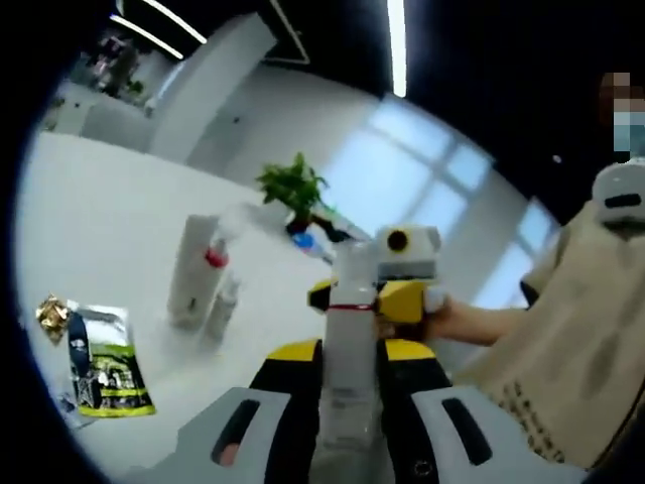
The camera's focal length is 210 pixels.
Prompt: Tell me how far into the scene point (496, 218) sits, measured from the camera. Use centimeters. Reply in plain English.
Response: Seen from the camera, point (496, 218) lies at a depth of 203.2 cm.

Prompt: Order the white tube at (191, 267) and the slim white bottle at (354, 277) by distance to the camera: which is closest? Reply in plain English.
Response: Of the white tube at (191, 267) and the slim white bottle at (354, 277), the lower depth value goes to the slim white bottle.

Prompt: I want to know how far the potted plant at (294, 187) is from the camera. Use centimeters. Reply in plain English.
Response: From where the picture was taken, the potted plant at (294, 187) is about 100.8 cm away.

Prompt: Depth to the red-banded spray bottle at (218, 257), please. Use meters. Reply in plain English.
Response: From the viewpoint of this photo, the red-banded spray bottle at (218, 257) is 0.264 m away.

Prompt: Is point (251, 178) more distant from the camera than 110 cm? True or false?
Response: True

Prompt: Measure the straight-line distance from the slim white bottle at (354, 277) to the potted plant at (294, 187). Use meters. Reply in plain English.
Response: In the real scene, the slim white bottle at (354, 277) and the potted plant at (294, 187) are separated by 0.980 m, point to point.

